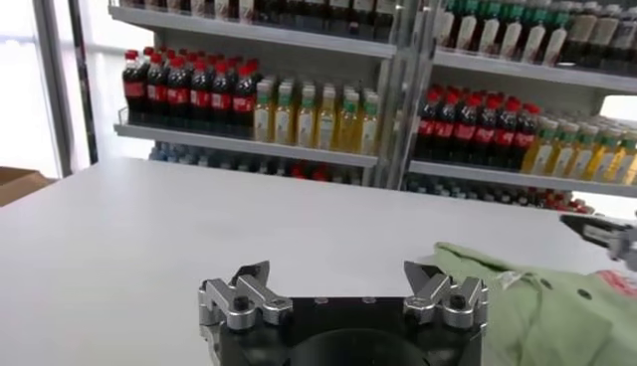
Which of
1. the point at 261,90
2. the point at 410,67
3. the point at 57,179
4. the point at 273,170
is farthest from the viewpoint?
the point at 57,179

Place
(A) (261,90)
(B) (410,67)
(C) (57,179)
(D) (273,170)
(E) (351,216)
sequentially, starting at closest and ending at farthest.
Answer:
(E) (351,216)
(B) (410,67)
(A) (261,90)
(D) (273,170)
(C) (57,179)

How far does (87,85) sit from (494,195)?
1528mm

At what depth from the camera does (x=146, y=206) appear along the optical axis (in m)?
0.491

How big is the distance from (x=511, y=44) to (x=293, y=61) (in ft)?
2.590

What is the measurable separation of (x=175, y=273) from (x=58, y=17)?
188.4 centimetres

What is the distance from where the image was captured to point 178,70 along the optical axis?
1055mm

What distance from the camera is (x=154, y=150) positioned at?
1312 millimetres

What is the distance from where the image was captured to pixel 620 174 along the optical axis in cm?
117.2

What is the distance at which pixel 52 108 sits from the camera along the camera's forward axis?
172.0 centimetres

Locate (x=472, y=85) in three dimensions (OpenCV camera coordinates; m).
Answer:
(0.639, -0.428, 1.378)

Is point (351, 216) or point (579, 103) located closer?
point (351, 216)

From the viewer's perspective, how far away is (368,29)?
3.448ft

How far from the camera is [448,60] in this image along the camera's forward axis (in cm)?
103.8

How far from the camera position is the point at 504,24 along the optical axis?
105.0 centimetres

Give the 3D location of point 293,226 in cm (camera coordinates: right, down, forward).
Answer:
(-4.3, 6.1, 49.7)

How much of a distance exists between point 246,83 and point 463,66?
0.710m

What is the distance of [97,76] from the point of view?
1600 mm

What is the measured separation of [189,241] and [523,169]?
3.923 ft

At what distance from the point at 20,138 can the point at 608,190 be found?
2.826 m

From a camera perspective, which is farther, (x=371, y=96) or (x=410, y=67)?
(x=371, y=96)

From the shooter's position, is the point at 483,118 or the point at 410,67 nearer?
the point at 410,67

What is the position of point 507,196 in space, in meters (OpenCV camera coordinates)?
(0.770, 0.043, 1.348)
